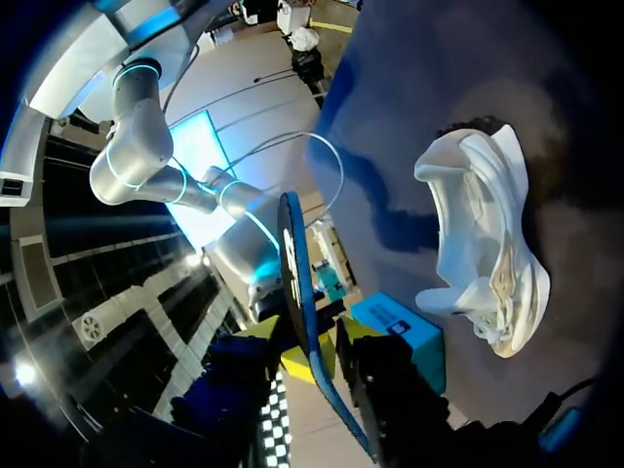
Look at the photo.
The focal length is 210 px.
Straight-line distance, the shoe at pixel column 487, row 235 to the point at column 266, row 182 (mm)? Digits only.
2116

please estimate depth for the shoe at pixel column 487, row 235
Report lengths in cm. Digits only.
17.4

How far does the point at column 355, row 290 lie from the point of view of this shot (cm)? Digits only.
200.6

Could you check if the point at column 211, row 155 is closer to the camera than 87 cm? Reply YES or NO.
NO

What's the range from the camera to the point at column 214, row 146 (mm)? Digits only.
1358

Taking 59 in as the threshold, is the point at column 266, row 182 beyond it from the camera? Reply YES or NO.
YES

